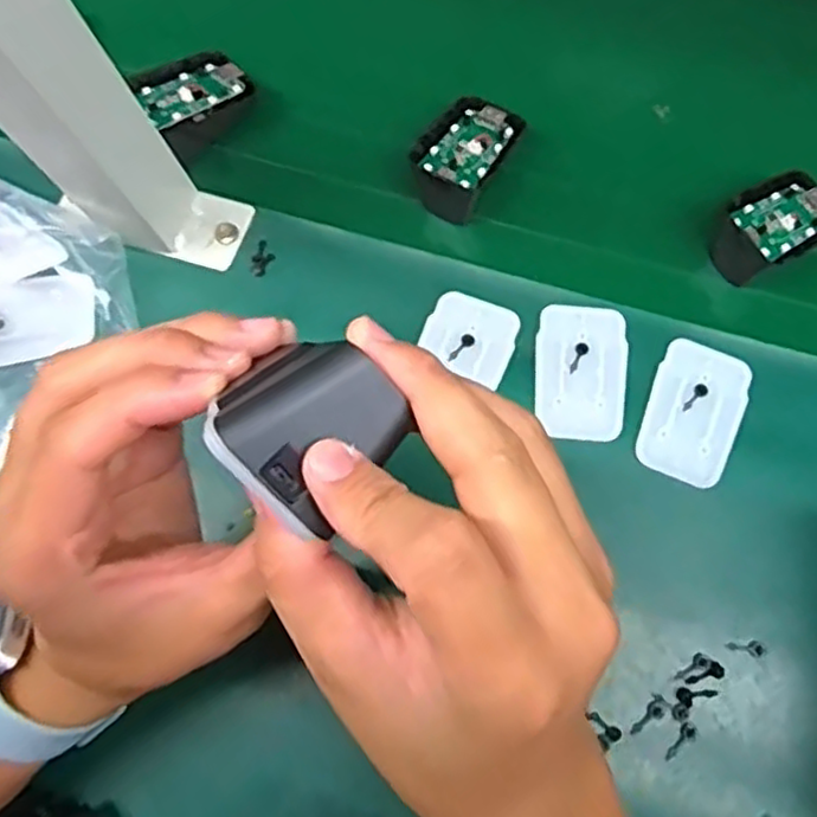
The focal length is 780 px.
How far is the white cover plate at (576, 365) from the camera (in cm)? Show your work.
Endpoints: (581, 306), (581, 441)
Physical size ≈ 6.8 cm
Size in the image = 441 − 306 = 135 px
Distance = focal length × physical size ÷ size in the image = 780 × 6.8 ÷ 135 = 39.3 cm
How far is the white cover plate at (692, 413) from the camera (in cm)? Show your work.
Endpoints: (717, 349), (671, 479)
Physical size ≈ 6.7 cm
Size in the image = √((717 − 671)² + (479 − 349)²) = 138 px
Distance = focal length × physical size ÷ size in the image = 780 × 6.7 ÷ 138 = 37.9 cm
